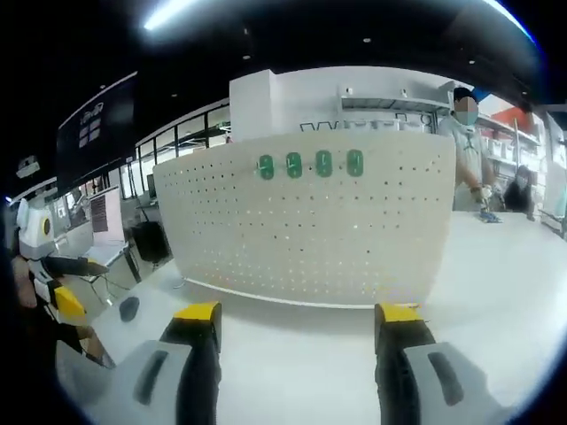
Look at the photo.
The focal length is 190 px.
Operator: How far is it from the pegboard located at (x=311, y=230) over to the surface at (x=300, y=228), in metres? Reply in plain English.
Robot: Going straight from the pegboard located at (x=311, y=230) to the surface at (x=300, y=228) covers 0.020 metres.
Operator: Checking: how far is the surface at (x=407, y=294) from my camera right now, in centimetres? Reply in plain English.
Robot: The depth of the surface at (x=407, y=294) is 33.8 centimetres.
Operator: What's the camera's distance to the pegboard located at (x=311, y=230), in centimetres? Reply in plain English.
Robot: Seen from the camera, the pegboard located at (x=311, y=230) lies at a depth of 34.3 centimetres.
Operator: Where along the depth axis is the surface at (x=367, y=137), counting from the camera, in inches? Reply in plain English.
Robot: The range from the camera to the surface at (x=367, y=137) is 10.5 inches.
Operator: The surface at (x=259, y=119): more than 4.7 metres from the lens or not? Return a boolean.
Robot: false
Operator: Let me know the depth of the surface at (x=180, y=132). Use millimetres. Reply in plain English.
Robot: The surface at (x=180, y=132) is at a depth of 3698 millimetres.
